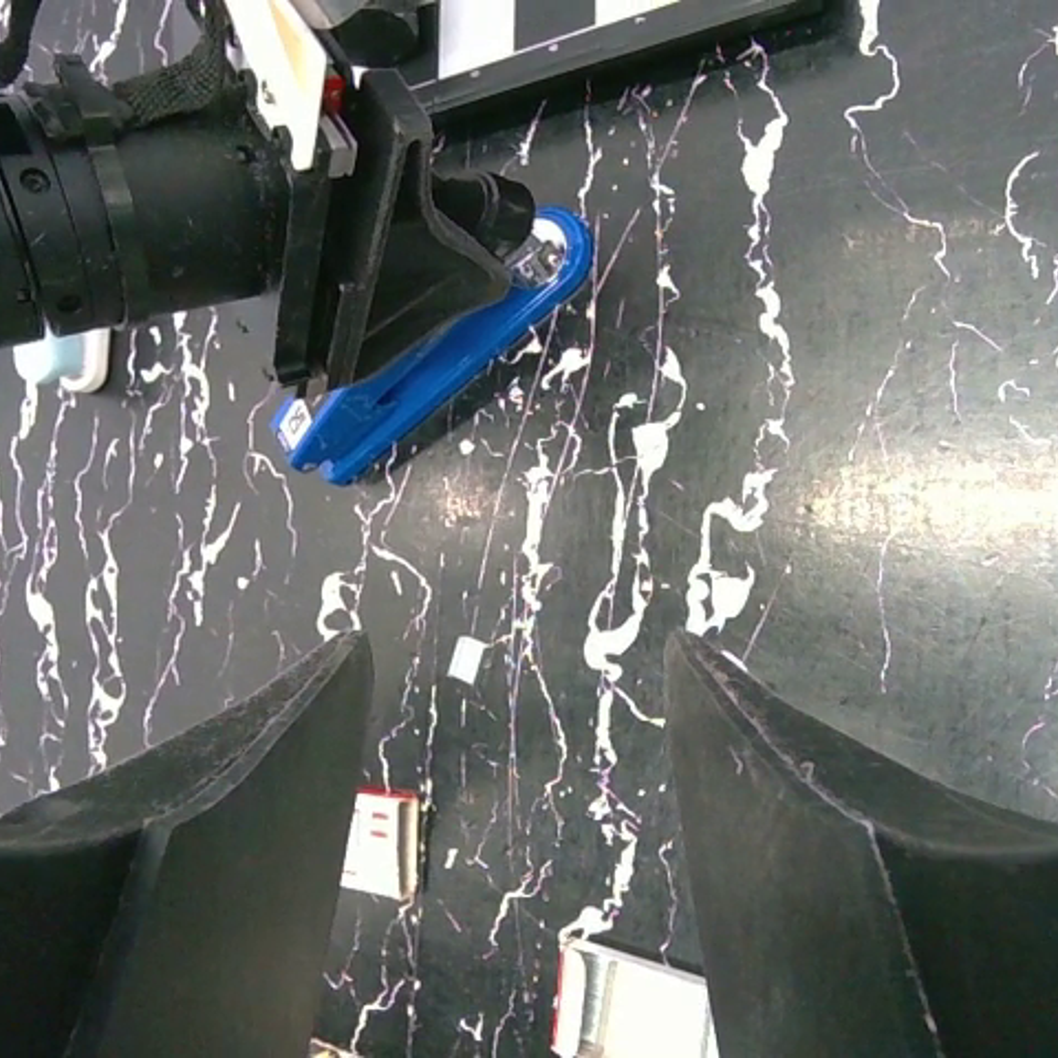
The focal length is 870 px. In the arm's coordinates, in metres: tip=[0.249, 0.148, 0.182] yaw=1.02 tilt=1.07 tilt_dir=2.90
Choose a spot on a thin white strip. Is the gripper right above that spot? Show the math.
Thin white strip: pixel (461, 54)
Spot straight below the gripper: (757, 649)
Error right in the picture ≈ -0.106 m
Error up in the picture ≈ 0.240 m
Picture right, in the arm's axes = (cos(yaw), sin(yaw)) = (cos(1.02), sin(1.02)) = (0.523, 0.852)
Picture up, in the arm's axes = (-sin(yaw), cos(yaw)) = (-0.852, 0.523)
Move = error right × picture right + error up × picture up = -0.106 × (0.523, 0.852) + 0.240 × (-0.852, 0.523) = (-0.260, 0.035) m
Target = tip + move = (0.249, 0.148) + (-0.260, 0.035) = (-0.011, 0.183) m
Distance to move = √((-0.260)² + 0.035²) = 0.262 m
Lined up (within 0.02 m)? 0.262 ≥ 0.02, so no
